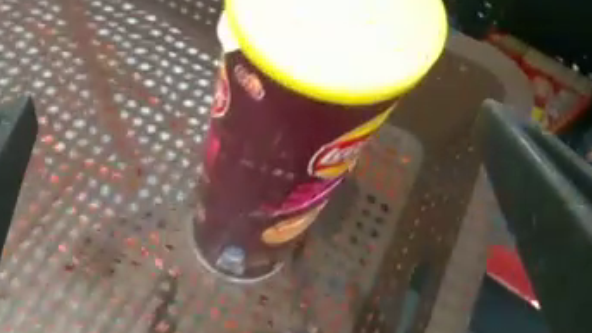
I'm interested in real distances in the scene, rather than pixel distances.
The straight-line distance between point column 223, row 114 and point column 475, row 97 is 22 cm.
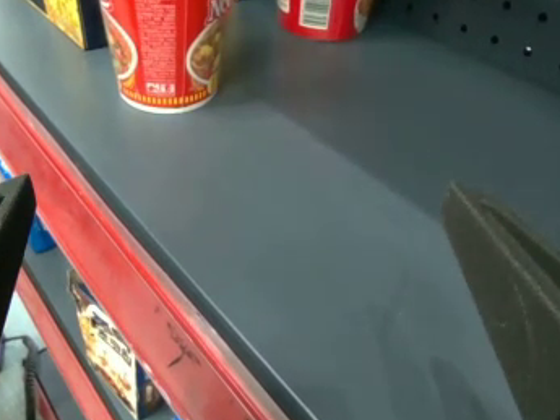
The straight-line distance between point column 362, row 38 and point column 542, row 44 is 12 cm.
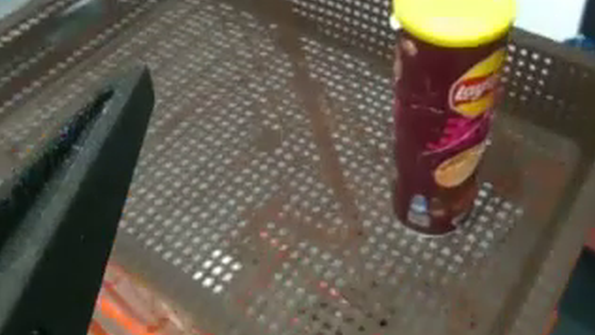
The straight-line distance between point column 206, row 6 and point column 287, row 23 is 10 cm.
